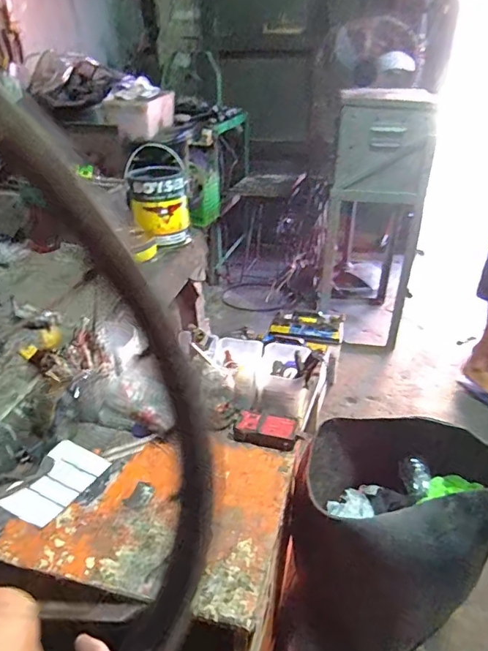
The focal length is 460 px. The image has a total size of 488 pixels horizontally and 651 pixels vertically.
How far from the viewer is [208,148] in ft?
6.603

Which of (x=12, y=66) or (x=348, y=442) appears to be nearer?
(x=348, y=442)

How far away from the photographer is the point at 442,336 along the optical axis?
1.989 m

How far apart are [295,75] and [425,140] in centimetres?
128.2

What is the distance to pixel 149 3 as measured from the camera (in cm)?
234.8

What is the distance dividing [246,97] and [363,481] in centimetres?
221.4

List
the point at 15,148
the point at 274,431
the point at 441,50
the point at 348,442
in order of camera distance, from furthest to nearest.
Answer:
1. the point at 441,50
2. the point at 348,442
3. the point at 274,431
4. the point at 15,148

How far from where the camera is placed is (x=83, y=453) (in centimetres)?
79.1

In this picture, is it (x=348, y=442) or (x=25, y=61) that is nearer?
(x=348, y=442)

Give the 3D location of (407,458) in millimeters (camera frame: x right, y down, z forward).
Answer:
(357, 289, 1002)

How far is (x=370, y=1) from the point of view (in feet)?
7.037

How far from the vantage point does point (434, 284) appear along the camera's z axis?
266.4 centimetres

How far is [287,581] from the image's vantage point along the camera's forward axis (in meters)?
0.985

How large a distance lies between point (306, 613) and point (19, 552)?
0.605 m

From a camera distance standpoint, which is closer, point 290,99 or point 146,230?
point 146,230

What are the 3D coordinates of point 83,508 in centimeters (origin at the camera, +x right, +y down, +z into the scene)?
(-24.0, 27.4, 69.1)

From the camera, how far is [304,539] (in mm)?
969

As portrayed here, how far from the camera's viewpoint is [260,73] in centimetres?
246.3

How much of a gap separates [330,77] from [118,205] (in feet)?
3.666

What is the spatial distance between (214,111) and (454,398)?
161.3 cm

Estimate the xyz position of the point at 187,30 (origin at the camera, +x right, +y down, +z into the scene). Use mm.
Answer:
(-293, -1536, 2388)

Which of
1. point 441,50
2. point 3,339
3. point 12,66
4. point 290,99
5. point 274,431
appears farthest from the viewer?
point 290,99

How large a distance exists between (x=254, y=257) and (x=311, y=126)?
2.613 feet
